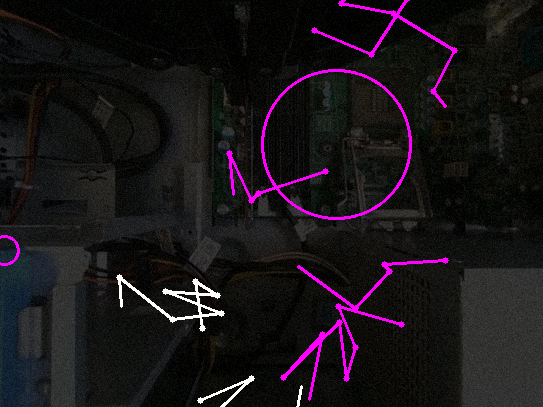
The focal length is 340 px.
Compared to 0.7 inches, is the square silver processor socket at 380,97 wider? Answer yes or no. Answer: Yes
